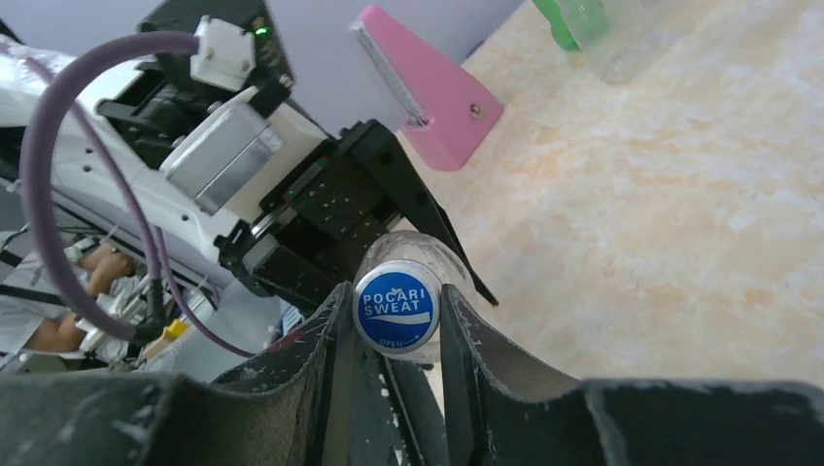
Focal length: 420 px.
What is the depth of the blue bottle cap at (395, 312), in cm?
13.0
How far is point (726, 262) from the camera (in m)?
0.26
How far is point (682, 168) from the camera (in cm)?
31.5
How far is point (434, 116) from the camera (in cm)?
49.6
